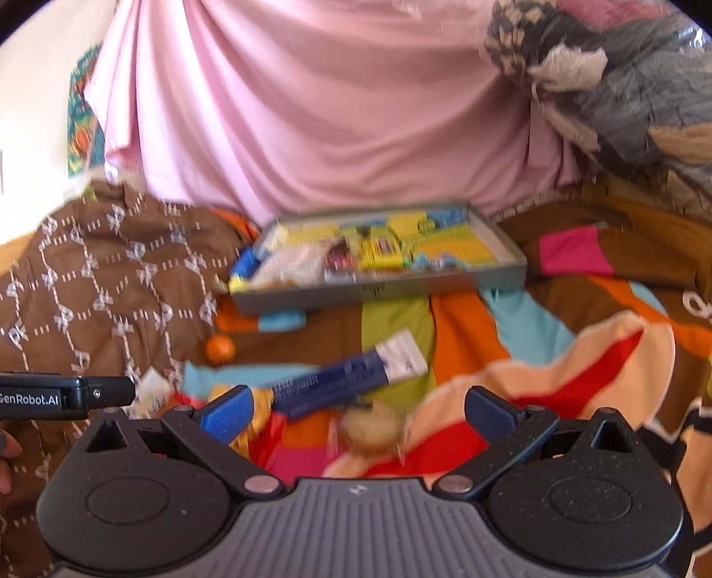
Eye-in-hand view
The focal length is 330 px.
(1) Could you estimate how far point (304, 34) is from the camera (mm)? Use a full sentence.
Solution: Point (304, 34) has a depth from the camera of 437 mm.
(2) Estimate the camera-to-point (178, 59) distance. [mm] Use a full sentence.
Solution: Relative to the camera, point (178, 59) sits at a depth of 428 mm.
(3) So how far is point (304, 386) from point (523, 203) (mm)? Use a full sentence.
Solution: The straight-line distance between point (304, 386) and point (523, 203) is 469 mm.
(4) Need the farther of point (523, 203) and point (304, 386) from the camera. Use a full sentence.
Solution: Comparing point (523, 203) with point (304, 386), the object at greater depth is point (523, 203).
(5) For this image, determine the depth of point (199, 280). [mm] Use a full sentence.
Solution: Relative to the camera, point (199, 280) sits at a depth of 383 mm.
